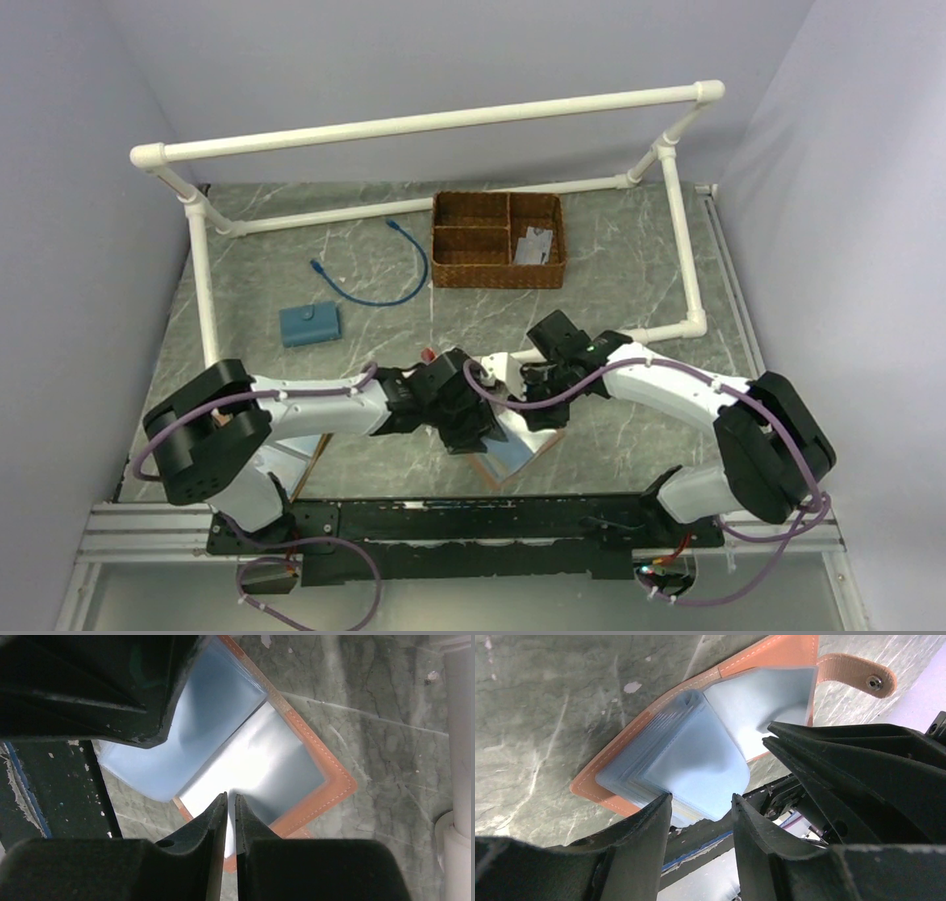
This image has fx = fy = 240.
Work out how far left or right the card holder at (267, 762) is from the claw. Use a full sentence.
The lateral move that lines the hand up with the card holder at (267, 762) is 23 mm to the right.
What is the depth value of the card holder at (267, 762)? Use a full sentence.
The camera's distance to the card holder at (267, 762) comes out to 152 mm.
